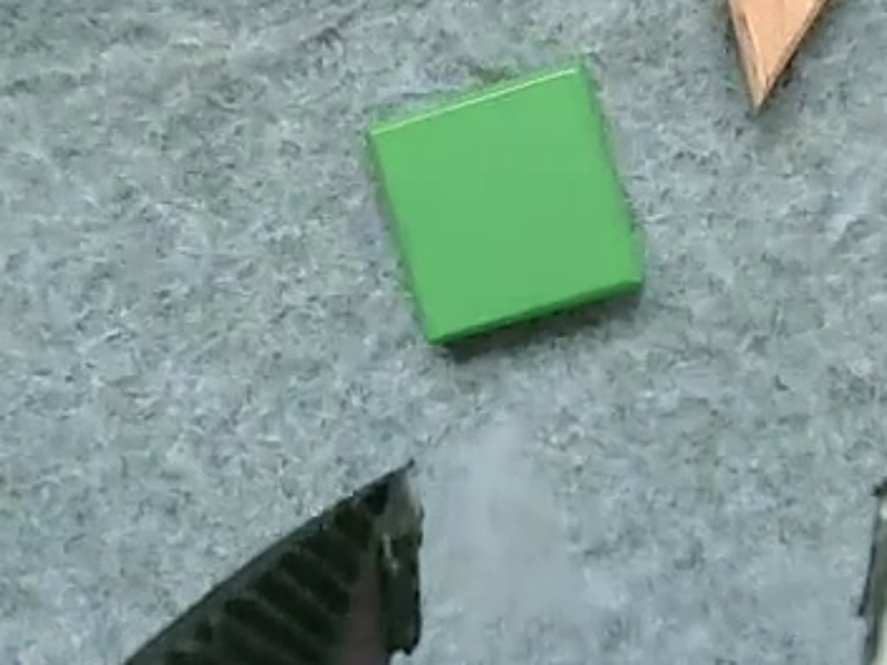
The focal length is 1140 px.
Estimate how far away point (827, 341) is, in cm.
17.7
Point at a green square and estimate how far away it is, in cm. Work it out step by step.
Pixel: (502, 195)
Edges: (474, 94), (538, 314)
Span in the image = sqrt((538 - 474)^2 + (314 - 94)^2) = 229 px
True span: about 3.5 cm
Distance = focal length * true span / span in the image = 1140 * 3.5 / 229 = 17.4 cm
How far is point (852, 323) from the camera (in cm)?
17.6
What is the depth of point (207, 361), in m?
0.193
